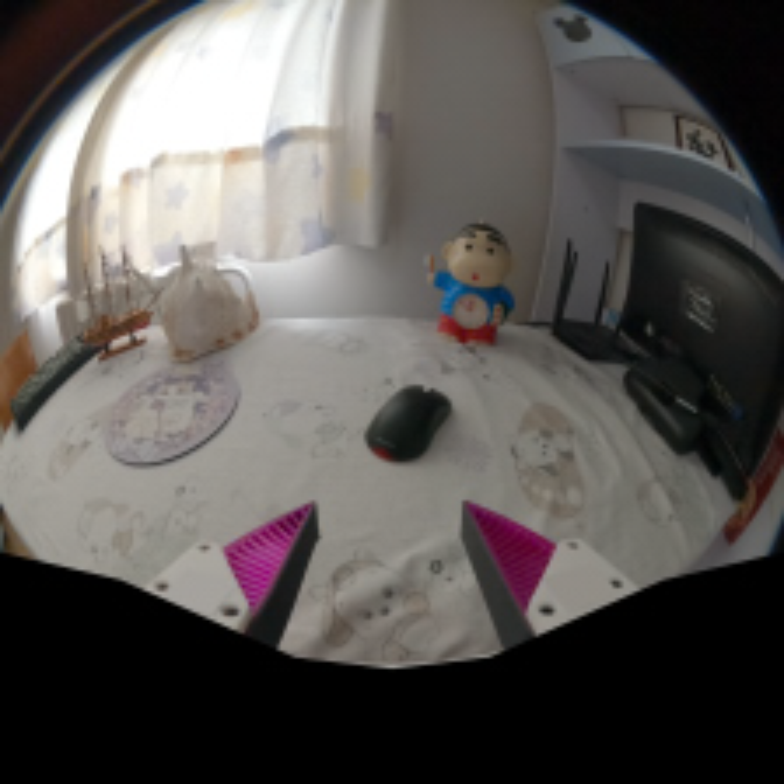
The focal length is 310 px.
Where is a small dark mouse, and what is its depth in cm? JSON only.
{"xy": [404, 428], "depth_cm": 31.7}
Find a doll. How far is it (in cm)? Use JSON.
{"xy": [474, 302], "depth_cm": 50.2}
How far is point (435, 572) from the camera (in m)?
0.208
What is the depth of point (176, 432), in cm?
29.8
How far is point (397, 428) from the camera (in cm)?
31.7
